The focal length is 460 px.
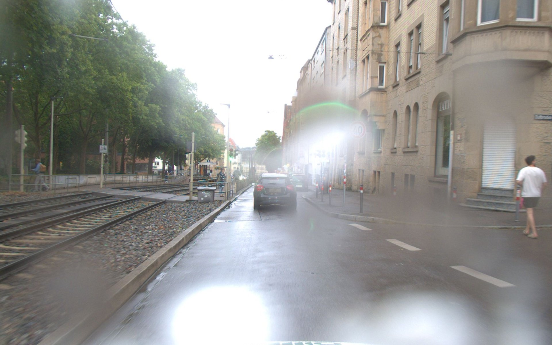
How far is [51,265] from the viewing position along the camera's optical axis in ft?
26.1

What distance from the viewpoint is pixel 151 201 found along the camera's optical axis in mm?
23630

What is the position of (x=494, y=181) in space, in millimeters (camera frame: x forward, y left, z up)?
(15270, -7024, -379)

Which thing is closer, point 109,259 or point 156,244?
point 109,259

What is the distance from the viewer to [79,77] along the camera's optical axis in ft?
117

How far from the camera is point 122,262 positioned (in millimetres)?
7615

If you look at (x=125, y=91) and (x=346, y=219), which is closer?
(x=346, y=219)

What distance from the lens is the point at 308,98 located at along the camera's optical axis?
7249cm

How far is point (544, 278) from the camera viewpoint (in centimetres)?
668

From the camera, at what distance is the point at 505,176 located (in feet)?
49.3

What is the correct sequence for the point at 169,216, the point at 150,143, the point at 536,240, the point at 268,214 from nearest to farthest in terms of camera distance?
the point at 536,240 → the point at 169,216 → the point at 268,214 → the point at 150,143

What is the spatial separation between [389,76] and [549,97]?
1211cm

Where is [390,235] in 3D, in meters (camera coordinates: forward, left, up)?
(10.76, -2.54, -1.46)

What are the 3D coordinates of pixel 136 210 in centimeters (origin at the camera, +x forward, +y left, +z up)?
(1898, 591, -160)

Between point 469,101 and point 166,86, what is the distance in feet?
150

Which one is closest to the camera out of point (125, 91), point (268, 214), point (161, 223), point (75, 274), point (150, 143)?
point (75, 274)

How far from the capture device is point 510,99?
14.6m

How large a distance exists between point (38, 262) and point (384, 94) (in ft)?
71.3

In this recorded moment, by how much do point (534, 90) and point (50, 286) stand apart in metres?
13.9

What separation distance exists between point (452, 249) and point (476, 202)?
261 inches

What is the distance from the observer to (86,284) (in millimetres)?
6241

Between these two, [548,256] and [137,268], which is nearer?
[137,268]

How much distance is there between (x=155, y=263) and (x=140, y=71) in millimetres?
42958
